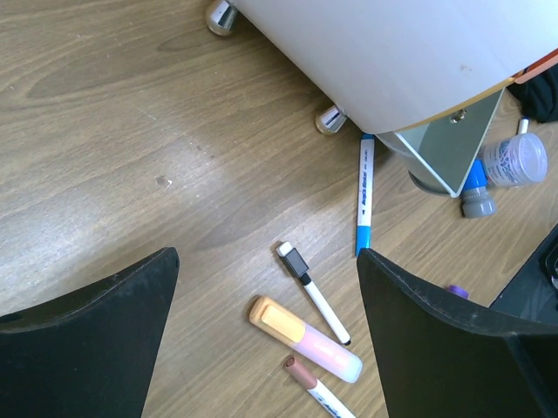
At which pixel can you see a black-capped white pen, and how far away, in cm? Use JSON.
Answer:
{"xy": [312, 292], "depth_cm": 29.4}

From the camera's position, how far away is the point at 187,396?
248mm

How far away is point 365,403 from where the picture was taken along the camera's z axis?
0.317 m

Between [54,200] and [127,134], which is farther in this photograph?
[127,134]

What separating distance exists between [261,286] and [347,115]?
15.5 centimetres

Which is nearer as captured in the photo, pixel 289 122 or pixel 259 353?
pixel 259 353

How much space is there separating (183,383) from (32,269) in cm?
12.8

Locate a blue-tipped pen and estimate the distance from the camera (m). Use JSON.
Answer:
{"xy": [364, 204], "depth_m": 0.328}

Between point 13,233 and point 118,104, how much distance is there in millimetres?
110

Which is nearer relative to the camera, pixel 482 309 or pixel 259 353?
pixel 482 309

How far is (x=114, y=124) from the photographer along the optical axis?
0.243 metres

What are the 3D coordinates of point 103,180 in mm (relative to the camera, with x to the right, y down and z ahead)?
(-124, -23, 237)

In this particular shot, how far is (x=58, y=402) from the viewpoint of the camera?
0.238 feet

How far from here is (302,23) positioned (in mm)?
203

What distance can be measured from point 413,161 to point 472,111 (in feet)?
0.361

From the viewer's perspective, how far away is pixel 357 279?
12.82 inches

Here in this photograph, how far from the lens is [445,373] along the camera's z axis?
7.2cm

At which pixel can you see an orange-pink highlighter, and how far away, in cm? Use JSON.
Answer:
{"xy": [305, 340], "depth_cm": 27.7}

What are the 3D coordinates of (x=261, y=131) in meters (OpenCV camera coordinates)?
(-0.017, -0.071, 0.296)

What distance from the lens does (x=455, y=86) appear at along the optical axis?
0.176m
